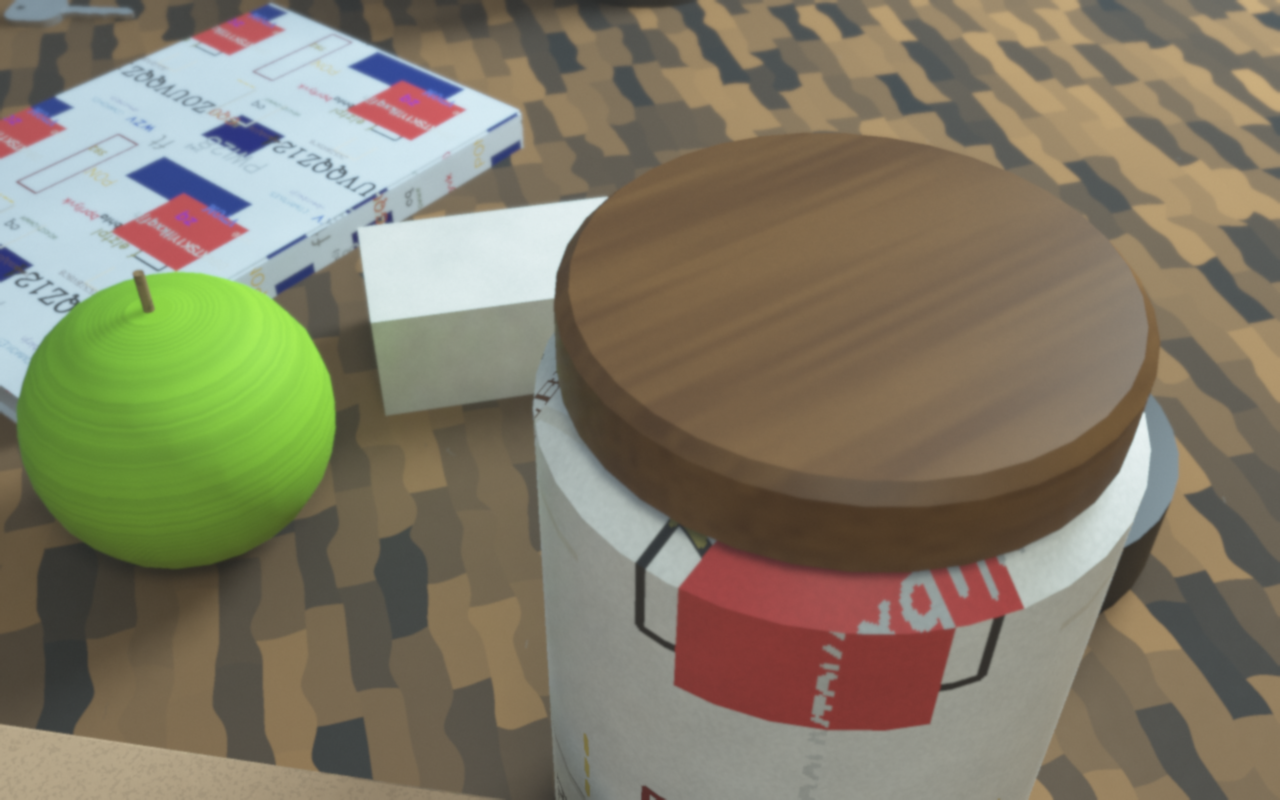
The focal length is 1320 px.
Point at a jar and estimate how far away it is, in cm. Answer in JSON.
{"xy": [831, 473], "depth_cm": 14.6}
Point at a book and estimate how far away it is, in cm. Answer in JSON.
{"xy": [224, 167], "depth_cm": 43.1}
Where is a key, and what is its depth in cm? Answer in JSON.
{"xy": [56, 13], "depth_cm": 53.7}
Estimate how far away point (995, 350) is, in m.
0.16
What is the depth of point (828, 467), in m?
0.15
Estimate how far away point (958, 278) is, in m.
0.17
